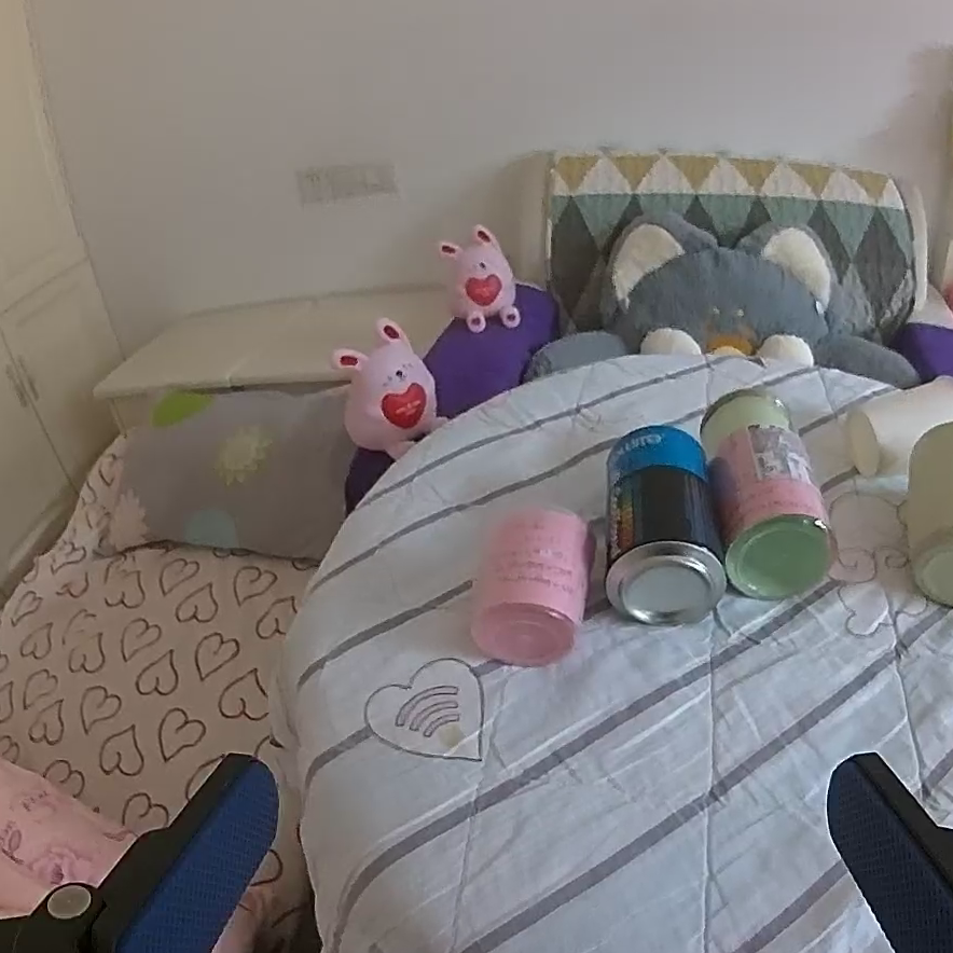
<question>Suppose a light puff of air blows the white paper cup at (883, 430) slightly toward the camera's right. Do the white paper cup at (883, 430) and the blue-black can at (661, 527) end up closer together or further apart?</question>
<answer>Further apart.</answer>
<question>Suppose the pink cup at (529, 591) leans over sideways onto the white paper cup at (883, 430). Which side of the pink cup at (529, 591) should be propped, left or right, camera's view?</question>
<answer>Right.</answer>
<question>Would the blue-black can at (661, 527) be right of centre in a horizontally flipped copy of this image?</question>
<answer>No.</answer>
